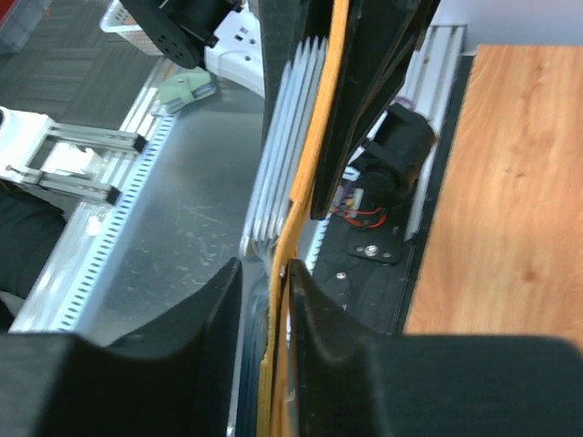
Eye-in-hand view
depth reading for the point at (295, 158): 11 centimeters
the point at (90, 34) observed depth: 257 centimeters
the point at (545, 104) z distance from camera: 53 centimeters
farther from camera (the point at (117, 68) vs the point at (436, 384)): the point at (117, 68)
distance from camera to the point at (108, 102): 219 centimeters
